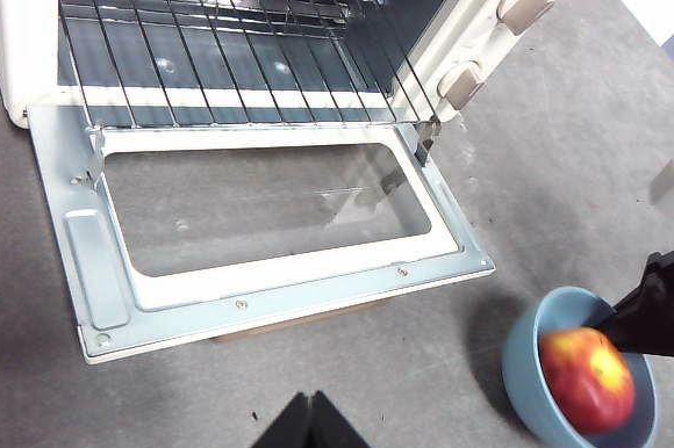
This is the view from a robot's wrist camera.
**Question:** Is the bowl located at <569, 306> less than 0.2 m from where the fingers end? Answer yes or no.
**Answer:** no

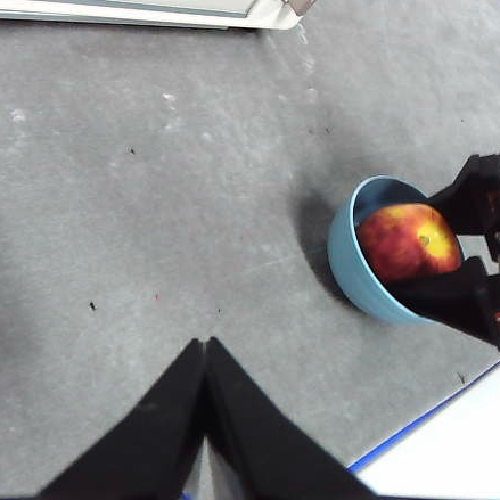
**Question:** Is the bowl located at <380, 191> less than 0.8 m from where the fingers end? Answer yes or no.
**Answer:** yes

